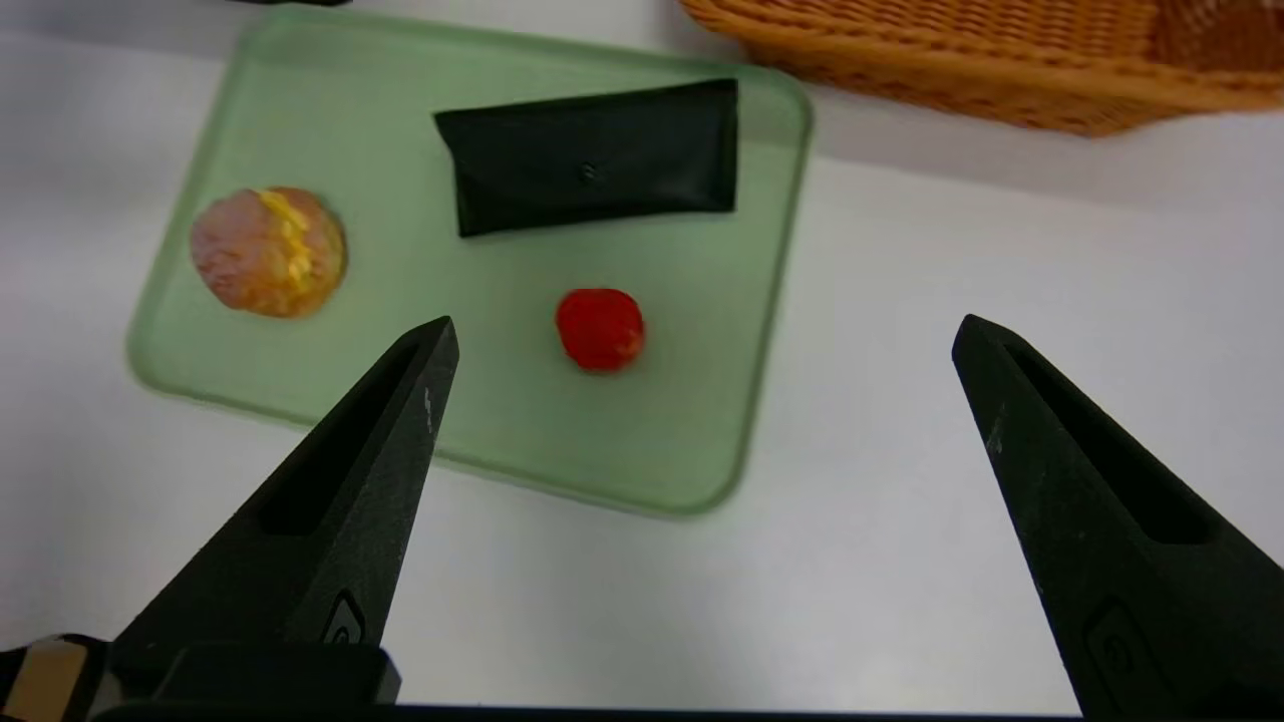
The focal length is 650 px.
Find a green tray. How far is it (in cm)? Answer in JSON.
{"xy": [630, 439], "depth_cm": 36.2}
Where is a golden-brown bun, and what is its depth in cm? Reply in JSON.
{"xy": [265, 234], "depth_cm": 35.1}
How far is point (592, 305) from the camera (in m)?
0.35
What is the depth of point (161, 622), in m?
0.06
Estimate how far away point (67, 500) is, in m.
0.39
